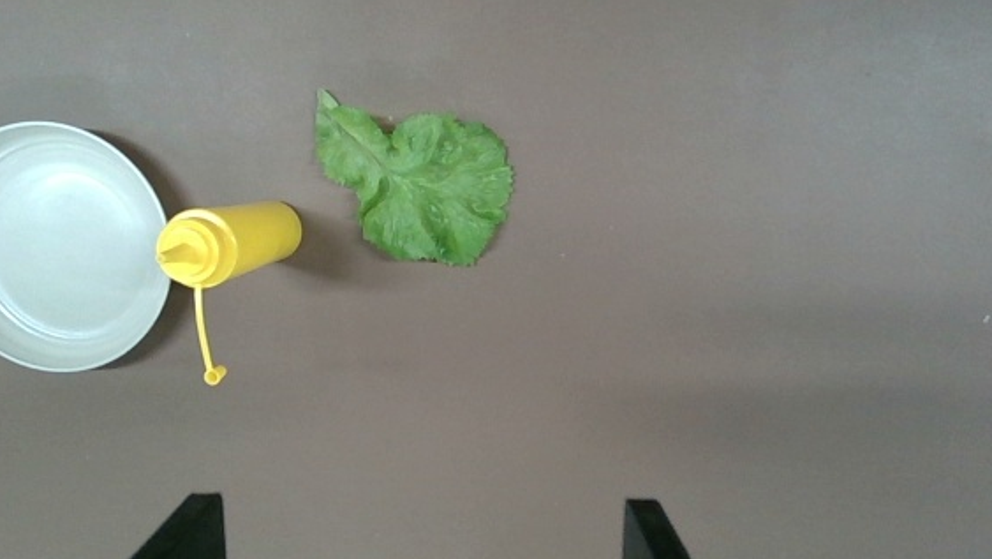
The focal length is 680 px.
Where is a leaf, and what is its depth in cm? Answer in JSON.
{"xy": [432, 182], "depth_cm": 51.8}
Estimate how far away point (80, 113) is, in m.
0.539
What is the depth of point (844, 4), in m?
0.492
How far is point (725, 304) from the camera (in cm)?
52.8
